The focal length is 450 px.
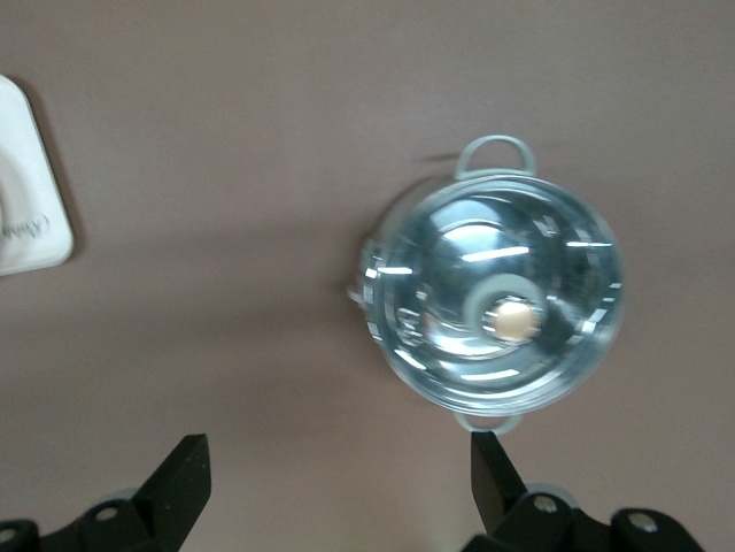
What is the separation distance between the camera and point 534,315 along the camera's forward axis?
1.243 ft

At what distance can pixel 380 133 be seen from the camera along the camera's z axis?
1.681ft

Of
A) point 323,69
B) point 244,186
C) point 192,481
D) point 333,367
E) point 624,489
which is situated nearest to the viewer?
point 192,481

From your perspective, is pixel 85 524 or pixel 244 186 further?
pixel 244 186

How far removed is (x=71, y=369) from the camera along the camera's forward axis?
0.59m

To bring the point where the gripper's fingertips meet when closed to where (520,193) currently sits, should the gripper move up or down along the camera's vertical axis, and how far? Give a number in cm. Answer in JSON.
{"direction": "up", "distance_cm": 13.7}

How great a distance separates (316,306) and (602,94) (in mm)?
417

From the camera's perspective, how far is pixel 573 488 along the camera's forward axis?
2.055ft

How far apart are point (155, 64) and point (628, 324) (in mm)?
654

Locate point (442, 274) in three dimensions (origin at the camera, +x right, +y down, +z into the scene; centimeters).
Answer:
(7.6, -0.4, 46.6)

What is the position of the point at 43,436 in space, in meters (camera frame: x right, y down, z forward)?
(-0.459, 0.222, 0.617)

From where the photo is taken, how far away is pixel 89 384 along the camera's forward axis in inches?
23.51

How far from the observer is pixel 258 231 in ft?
1.78

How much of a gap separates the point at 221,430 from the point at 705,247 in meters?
0.67

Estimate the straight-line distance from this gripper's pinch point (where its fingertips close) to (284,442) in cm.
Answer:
49.3

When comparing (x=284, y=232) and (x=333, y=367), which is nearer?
(x=284, y=232)

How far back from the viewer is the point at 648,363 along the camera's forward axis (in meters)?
0.58

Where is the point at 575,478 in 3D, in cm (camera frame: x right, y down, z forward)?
(29.1, 28.4, 62.3)

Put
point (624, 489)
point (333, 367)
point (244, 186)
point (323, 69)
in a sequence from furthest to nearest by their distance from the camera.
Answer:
point (624, 489) → point (333, 367) → point (244, 186) → point (323, 69)

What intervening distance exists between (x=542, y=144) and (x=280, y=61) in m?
0.31

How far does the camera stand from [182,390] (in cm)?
59.8

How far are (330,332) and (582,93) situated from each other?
412mm

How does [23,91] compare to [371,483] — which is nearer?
[23,91]

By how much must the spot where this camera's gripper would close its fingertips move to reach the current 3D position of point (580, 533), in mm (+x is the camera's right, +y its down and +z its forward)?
(58, -3, -65)

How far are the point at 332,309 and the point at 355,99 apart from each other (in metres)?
0.25

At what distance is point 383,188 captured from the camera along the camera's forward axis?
52.8cm

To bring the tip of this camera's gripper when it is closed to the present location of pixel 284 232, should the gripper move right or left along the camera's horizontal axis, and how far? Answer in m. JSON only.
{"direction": "left", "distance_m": 0.094}
